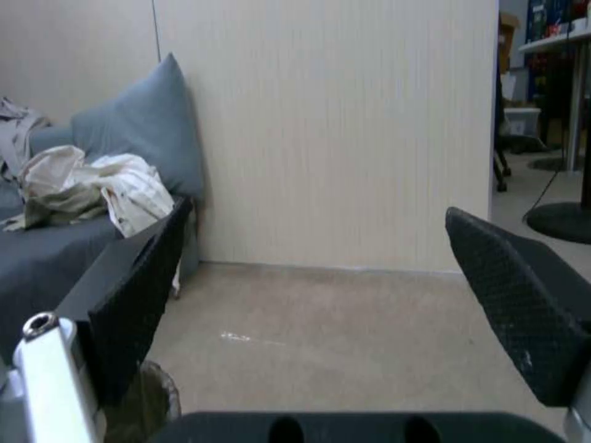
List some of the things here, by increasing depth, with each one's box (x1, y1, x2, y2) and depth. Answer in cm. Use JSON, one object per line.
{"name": "white cloth", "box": [19, 145, 174, 237], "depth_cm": 106.3}
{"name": "gray sofa", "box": [0, 55, 203, 362], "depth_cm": 118.9}
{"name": "blue-gray pillow", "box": [71, 54, 203, 199], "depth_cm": 118.9}
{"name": "blue-gray pillow", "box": [29, 126, 74, 156], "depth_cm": 143.7}
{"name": "clear plastic bin", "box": [505, 108, 541, 137], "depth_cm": 290.2}

